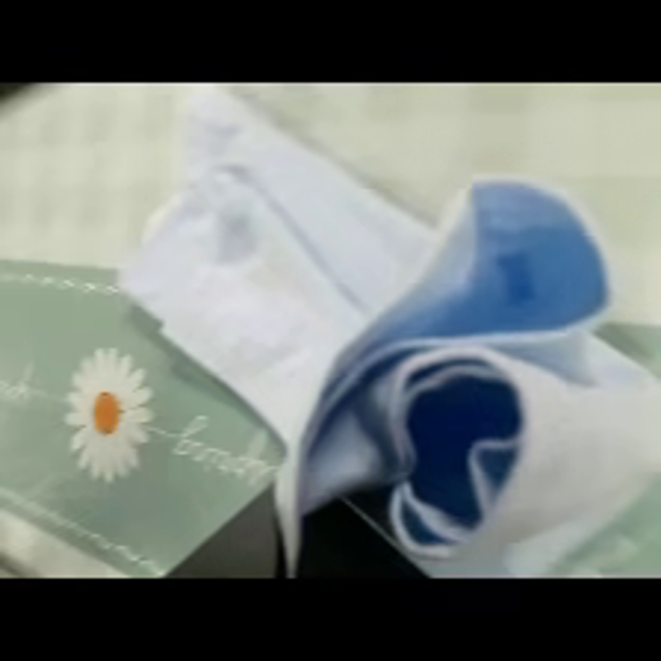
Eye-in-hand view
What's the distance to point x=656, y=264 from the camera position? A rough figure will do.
36 centimetres
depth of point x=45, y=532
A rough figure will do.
66 centimetres
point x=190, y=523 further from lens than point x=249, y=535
yes
